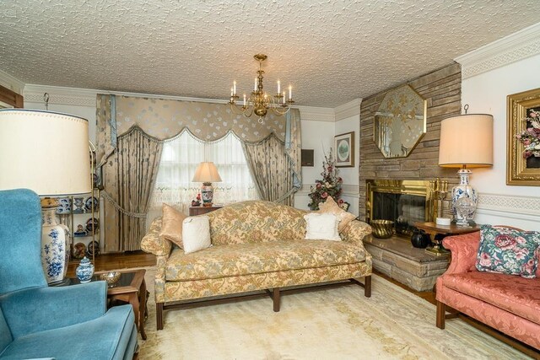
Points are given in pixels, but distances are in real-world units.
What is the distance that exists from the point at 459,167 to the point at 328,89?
2.17 meters

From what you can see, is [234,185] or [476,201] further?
[234,185]

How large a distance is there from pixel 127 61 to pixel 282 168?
10.1ft

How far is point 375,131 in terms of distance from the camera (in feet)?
15.7

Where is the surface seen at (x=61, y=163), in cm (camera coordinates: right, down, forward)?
(-102, -8, 147)

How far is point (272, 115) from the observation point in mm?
5500

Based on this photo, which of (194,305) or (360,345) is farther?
(194,305)

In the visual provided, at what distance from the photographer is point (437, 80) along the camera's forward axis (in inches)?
147

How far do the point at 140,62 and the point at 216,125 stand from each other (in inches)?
71.3

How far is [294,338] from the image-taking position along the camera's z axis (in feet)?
7.56

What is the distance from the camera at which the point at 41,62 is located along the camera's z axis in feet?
11.6

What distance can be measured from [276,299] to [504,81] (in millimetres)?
3081

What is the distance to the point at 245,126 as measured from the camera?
5336mm

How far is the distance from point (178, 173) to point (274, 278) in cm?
299

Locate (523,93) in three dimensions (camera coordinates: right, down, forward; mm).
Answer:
(2337, -801, 2783)

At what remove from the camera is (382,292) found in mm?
3189

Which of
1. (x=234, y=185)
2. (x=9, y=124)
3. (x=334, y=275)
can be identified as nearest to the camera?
(x=9, y=124)

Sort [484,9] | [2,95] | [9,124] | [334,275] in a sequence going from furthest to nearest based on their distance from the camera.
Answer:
1. [2,95]
2. [334,275]
3. [484,9]
4. [9,124]

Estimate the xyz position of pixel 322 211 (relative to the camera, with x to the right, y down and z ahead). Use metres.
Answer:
(0.64, 0.38, 3.69)

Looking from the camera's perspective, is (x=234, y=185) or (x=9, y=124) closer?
(x=9, y=124)

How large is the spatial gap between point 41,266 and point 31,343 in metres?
0.38

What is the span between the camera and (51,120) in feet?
4.69

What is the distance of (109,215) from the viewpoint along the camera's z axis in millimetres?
4723
